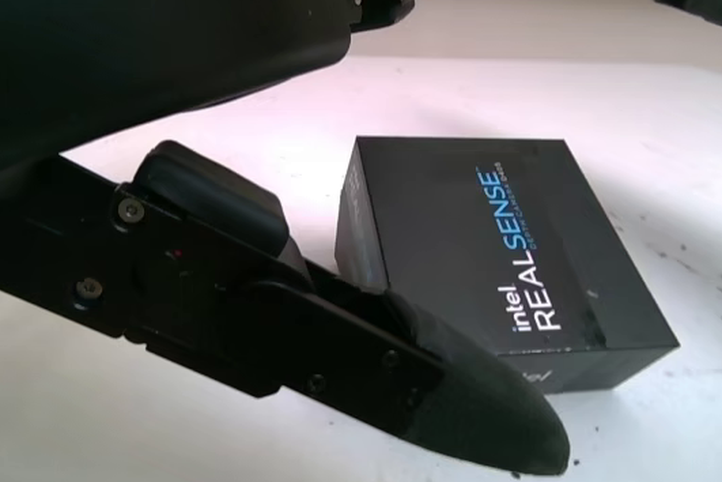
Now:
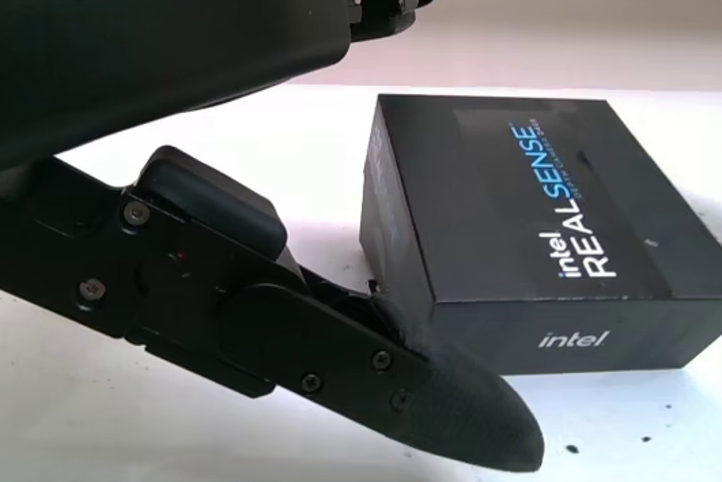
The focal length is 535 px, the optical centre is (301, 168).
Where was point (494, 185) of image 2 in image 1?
[460, 237]
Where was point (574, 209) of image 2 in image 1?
[529, 260]
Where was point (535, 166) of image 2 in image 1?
[497, 216]
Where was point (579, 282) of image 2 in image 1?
[529, 336]
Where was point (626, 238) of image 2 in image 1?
[571, 290]
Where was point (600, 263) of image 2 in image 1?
[548, 316]
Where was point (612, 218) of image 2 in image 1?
[561, 269]
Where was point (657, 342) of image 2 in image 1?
[593, 376]
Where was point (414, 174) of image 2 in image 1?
[388, 227]
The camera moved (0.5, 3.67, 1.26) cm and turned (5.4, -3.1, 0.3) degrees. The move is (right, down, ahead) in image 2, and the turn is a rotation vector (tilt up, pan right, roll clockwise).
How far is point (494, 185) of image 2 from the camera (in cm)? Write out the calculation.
Match in image 1: (460, 237)
Lens distortion: small
Without the rotation = (460, 237) rotated by (-5.4, 3.1, -0.3) degrees = (496, 290)
Disparity in y = 290 - 185 = 105 px
Pixels from centre = 290 - 168 = 122 px
Depth = (focal length * move down - pixels from centre * move ahead) / disparity = (535 * 3.67 - 122 * 1.26) / 105 = (1963.45 - 153.72) / 105 = 1809.73 / 105 = 17.2 cm
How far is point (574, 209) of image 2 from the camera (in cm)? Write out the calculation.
Match in image 1: (529, 260)
Lens distortion: small
Without the rotation = (529, 260) rotated by (-5.4, 3.1, -0.3) degrees = (570, 315)
Disparity in y = 315 - 209 = 106 px
Pixels from centre = 315 - 168 = 147 px
Depth = (focal length * move down - pixels from centre * move ahead) / disparity = (535 * 3.67 - 147 * 1.26) / 106 = (1963.45 - 185.22) / 106 = 1778.23 / 106 = 16.8 cm
